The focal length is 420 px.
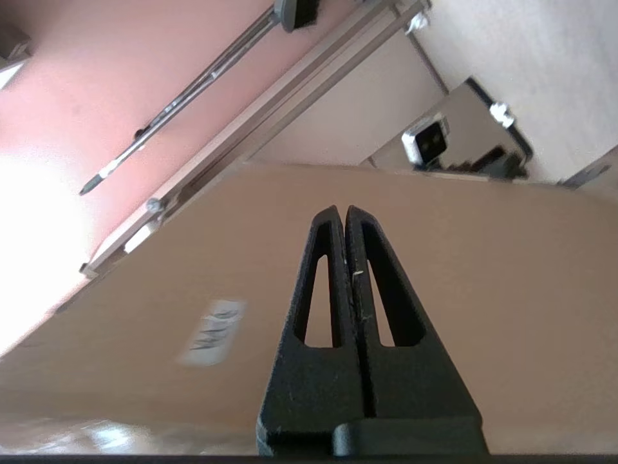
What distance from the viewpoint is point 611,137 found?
0.555 metres

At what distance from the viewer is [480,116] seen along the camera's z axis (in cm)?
89.7

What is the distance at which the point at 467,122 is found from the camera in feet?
2.975

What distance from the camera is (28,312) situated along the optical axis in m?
1.440
